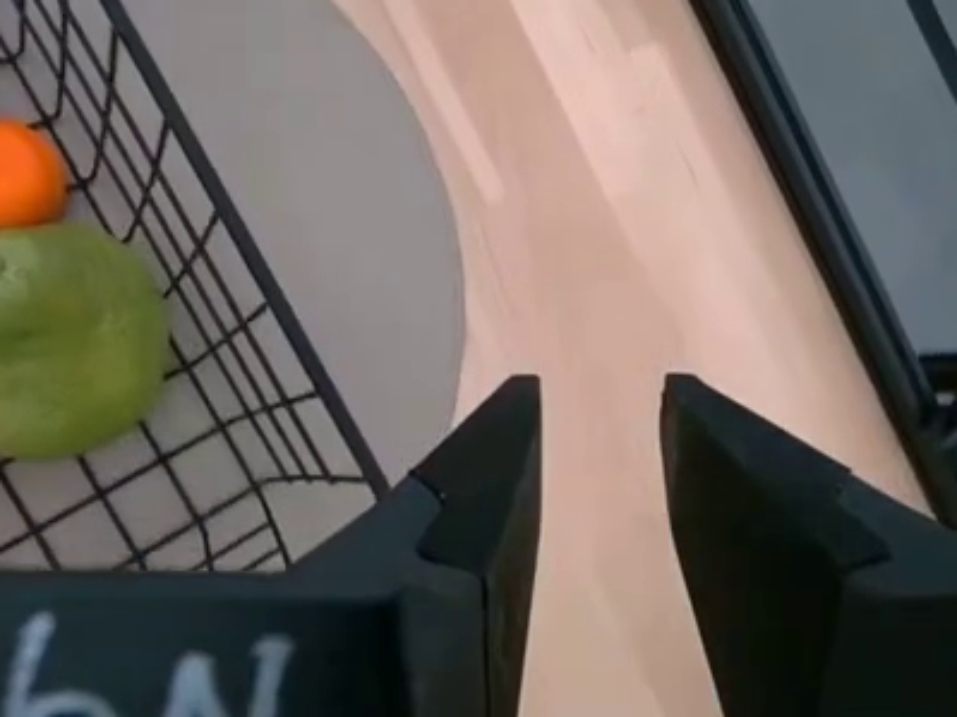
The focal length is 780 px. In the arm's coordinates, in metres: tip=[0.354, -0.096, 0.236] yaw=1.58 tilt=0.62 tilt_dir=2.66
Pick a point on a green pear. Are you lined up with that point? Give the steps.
Green pear: pixel (46, 336)
Where the gripper would land if it went straight down: (357, 426)
Offset right in the picture ≈ -0.104 m
Offset up in the picture ≈ 0.025 m
Picture right, in the arm's axes = (cos(yaw), sin(yaw)) = (cos(1.58), sin(1.58)) = (-0.009, 1.000)
Picture up, in the arm's axes = (-sin(yaw), cos(yaw)) = (-1.000, -0.009)
Move = offset right × picture right + offset up × picture up = -0.104 × (-0.009, 1.000) + 0.025 × (-1.000, -0.009) = (-0.024, -0.104) m
New position = tip + move = (0.354, -0.096) + (-0.024, -0.104) = (0.330, -0.200) m
Length of the move = √((-0.024)² + (-0.104)²) = 0.107 m
Lined up (within 0.02 m)? 0.107 ≥ 0.02, so no
